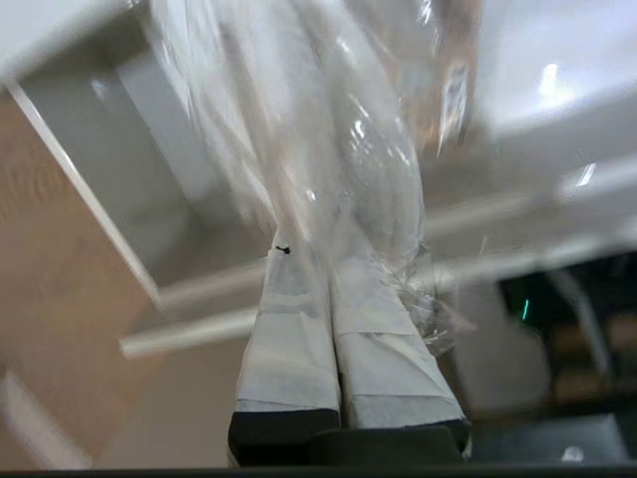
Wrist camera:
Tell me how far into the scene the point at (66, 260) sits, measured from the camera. 1256 millimetres.
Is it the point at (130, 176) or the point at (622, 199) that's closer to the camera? The point at (622, 199).
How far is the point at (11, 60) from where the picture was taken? 314 millimetres.
